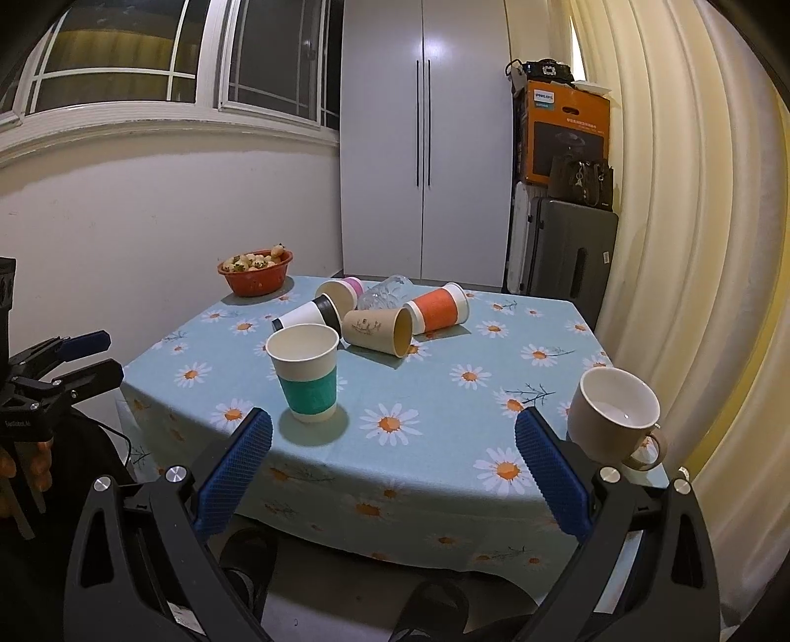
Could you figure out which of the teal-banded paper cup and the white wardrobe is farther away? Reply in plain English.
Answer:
the white wardrobe
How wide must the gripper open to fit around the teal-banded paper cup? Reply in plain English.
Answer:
2.3 inches, roughly.
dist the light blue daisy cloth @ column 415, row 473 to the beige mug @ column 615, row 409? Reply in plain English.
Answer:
Approximately 9.8 inches.
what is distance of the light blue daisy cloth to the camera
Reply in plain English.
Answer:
Maybe 10.1 inches.
